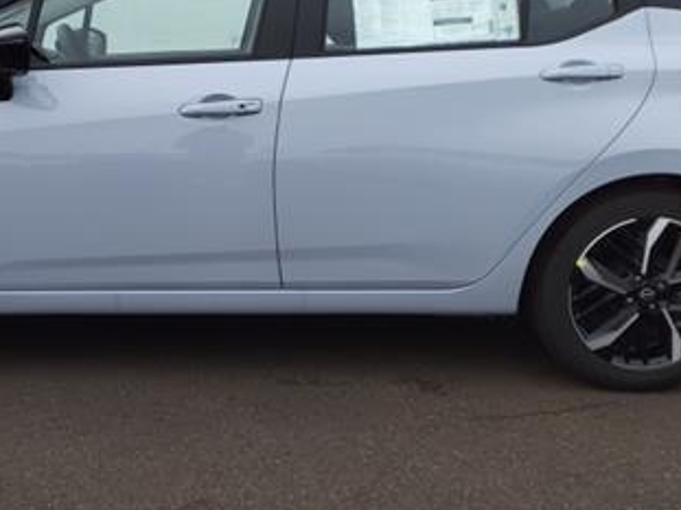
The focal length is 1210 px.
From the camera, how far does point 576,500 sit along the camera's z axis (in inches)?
136

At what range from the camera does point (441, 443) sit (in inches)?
152

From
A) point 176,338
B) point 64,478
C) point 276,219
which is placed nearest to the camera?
point 64,478

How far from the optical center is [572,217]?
4257 millimetres

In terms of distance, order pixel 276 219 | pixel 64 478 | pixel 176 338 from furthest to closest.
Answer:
pixel 176 338 > pixel 276 219 > pixel 64 478

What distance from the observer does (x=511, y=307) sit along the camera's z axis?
4336mm

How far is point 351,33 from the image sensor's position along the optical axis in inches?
165

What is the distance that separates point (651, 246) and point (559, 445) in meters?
0.83

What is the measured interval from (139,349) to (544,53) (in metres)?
1.88

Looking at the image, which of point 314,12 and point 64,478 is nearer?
point 64,478

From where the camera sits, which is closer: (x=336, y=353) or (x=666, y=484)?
(x=666, y=484)

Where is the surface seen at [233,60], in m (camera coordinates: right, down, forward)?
(-0.37, -0.67, 4.12)

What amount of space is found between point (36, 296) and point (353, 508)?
1.48 m

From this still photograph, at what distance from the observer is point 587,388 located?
4.40 m

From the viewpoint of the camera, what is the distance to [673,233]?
4247 millimetres

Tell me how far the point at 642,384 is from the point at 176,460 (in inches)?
67.5

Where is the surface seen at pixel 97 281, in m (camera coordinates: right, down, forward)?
(-0.85, 0.09, 4.16)

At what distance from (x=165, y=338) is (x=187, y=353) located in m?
0.22

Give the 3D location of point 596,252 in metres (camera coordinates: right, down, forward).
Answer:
(0.88, -0.01, 4.27)

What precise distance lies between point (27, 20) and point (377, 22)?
4.00 ft

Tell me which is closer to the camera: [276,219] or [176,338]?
[276,219]

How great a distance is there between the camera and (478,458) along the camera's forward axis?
374cm

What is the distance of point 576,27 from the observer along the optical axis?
168 inches
